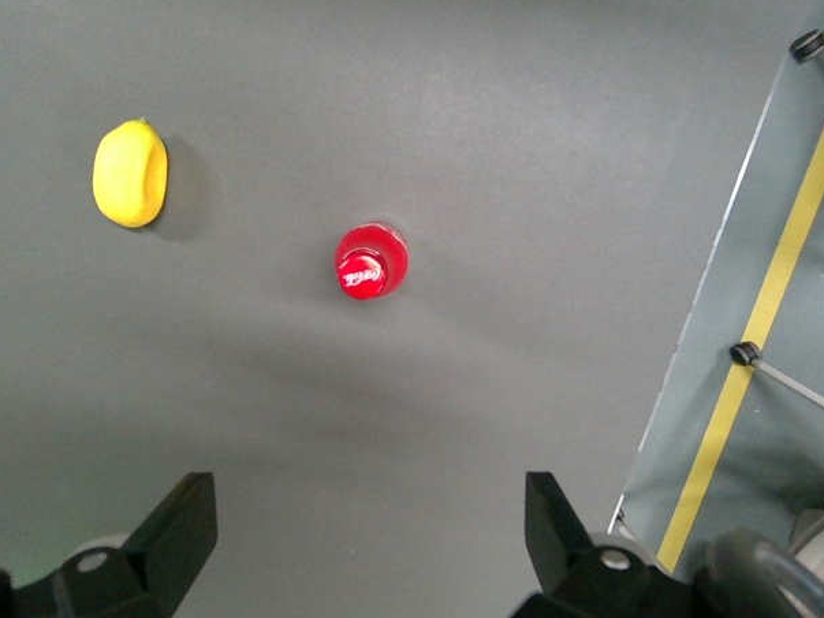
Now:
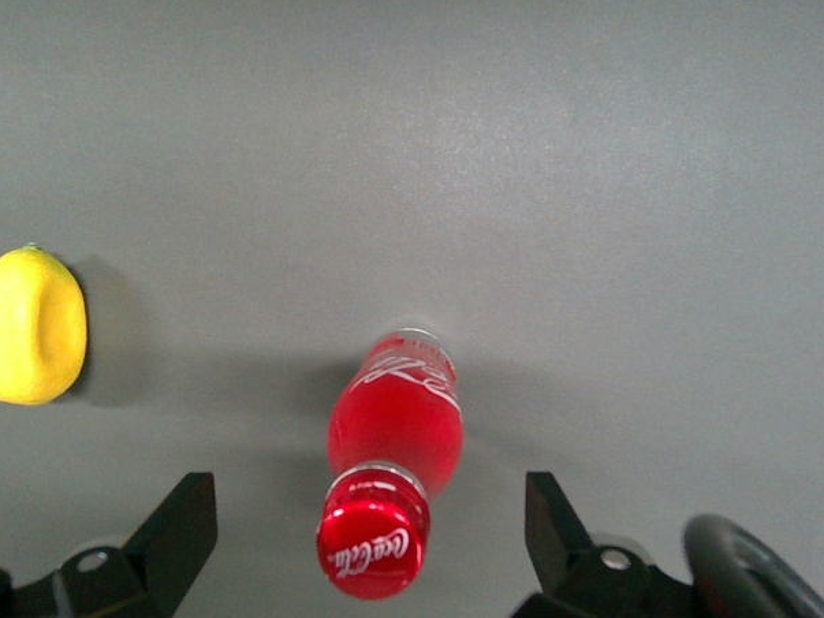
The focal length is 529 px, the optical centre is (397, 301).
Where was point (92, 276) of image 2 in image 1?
[175, 149]
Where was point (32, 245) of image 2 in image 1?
[143, 119]
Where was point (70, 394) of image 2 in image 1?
[146, 227]
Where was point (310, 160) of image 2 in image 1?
[337, 98]
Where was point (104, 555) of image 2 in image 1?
on the gripper
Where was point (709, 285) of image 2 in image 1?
[575, 226]
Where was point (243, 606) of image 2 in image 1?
[242, 389]
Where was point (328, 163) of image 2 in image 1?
[349, 102]
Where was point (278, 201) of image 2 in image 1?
[311, 121]
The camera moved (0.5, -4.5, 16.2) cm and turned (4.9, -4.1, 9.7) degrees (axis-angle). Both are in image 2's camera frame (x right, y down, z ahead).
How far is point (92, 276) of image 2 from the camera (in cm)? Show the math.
Same point in image 1: (175, 149)
Lens distortion: small
With the camera's turn undone = (175, 149) rotated by (-4.9, 4.1, -9.7) degrees = (204, 235)
Shift in x = 204 - 92 = 112 px
Pixels from centre = 204 - 397 = -193 px
Depth = (focal length · move right - pixels from centre · move ahead) / shift = (529 · 0.5 - (-193) · 16.2) / 112 = (264.5 - (-3126.6)) / 112 = 3391.1 / 112 = 30.3 cm
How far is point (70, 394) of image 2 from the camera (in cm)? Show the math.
Same point in image 1: (146, 227)
Lens distortion: small
With the camera's turn undone = (146, 227) rotated by (-4.9, 4.1, -9.7) degrees = (187, 313)
Shift in x = 187 - 70 = 117 px
Pixels from centre = 187 - 397 = -210 px
Depth = (focal length · move right - pixels from centre · move ahead) / shift = (529 · 0.5 - (-210) · 16.2) / 117 = (264.5 - (-3402)) / 117 = 3666.5 / 117 = 31.3 cm
